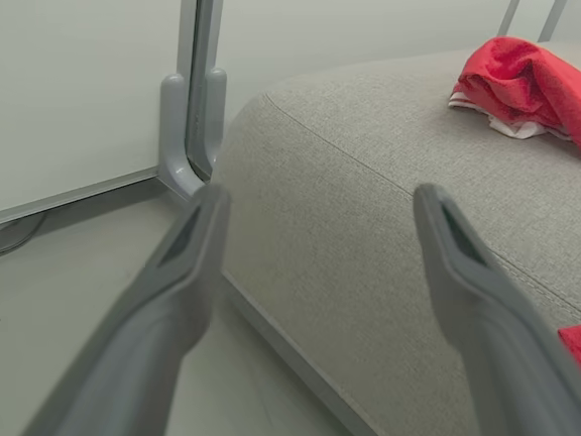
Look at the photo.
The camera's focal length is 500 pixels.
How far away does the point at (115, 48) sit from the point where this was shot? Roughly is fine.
66 centimeters
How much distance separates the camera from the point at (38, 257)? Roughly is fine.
73 centimeters
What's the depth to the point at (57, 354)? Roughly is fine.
62 centimeters
